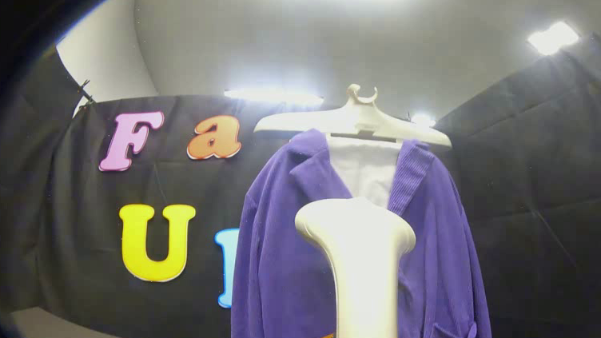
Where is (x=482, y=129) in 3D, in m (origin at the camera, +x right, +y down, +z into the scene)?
(0.704, -0.226, 0.870)

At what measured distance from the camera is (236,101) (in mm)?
1201

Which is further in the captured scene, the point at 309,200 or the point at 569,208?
the point at 569,208

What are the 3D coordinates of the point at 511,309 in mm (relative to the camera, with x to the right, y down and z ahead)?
(620, 459, 478)

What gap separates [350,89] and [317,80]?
2388 mm

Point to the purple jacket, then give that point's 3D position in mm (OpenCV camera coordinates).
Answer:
[295, 264], at (-11, 140, 321)

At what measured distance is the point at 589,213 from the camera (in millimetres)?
341

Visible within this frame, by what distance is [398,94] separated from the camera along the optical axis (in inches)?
112.43

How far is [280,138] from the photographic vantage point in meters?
0.48

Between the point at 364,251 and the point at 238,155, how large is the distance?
97.0 centimetres

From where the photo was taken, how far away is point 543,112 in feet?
1.84

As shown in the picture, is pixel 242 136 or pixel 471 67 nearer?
pixel 242 136

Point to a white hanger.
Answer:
(359,120)

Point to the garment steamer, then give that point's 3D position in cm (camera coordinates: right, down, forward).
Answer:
(365, 312), at (2.9, 8.0, 10.7)

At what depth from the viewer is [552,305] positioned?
0.35m

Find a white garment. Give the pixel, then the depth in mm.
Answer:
[365, 169], 417 mm

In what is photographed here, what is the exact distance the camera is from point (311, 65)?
2.47 m

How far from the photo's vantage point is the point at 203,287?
78.1 cm

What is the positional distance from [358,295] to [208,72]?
111.29 inches

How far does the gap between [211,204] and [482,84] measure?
297.4 centimetres

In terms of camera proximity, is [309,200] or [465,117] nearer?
[309,200]
